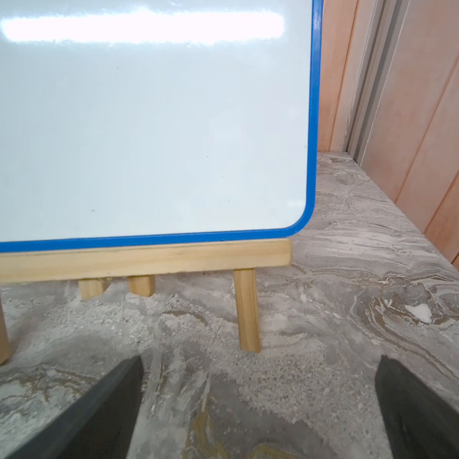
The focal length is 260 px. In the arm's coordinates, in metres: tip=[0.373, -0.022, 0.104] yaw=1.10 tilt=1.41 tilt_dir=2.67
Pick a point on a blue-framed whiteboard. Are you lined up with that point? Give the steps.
Blue-framed whiteboard: at (107, 119)
Spot straight below the gripper: (259, 457)
Gap right in the picture ≈ -0.087 m
Gap up in the picture ≈ 0.099 m
Picture right, in the arm's axes = (cos(yaw), sin(yaw)) = (cos(1.10), sin(1.10)) = (0.454, 0.891)
Picture up, in the arm's axes = (-sin(yaw), cos(yaw)) = (-0.891, 0.454)
Move = gap right × picture right + gap up × picture up = -0.087 × (0.454, 0.891) + 0.099 × (-0.891, 0.454) = (-0.128, -0.033) m
Target = tip + move = (0.373, -0.022) + (-0.128, -0.033) = (0.245, -0.055) m
Length of the move = √((-0.128)² + (-0.033)²) = 0.132 m
Lined up (within 0.02 m)? 0.132 ≥ 0.02, so no
